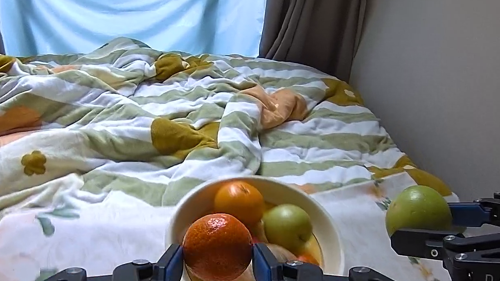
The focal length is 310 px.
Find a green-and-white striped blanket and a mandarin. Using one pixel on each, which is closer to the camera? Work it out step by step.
Green-and-white striped blanket: pixel (5, 135), depth ≈ 68.3 cm
Mandarin: pixel (217, 246), depth ≈ 13.9 cm
Compare the depths: 13.9 < 68.3
Answer: mandarin
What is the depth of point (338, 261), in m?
0.310
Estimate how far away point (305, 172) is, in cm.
71.8
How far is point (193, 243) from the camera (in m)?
0.141
